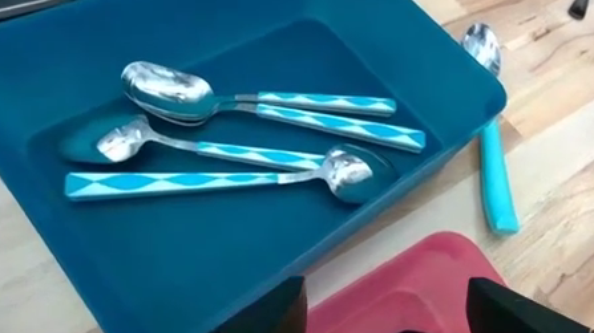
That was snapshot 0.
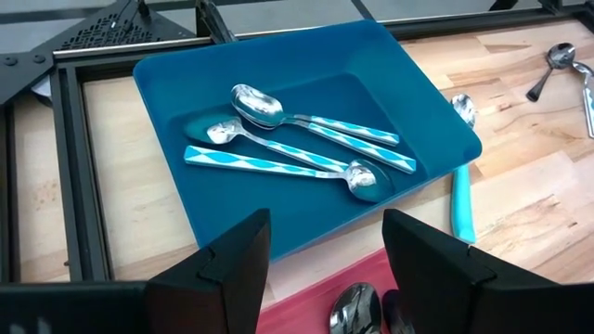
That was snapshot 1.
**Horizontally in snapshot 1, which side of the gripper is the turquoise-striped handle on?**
right

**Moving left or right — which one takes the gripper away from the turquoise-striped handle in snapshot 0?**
left

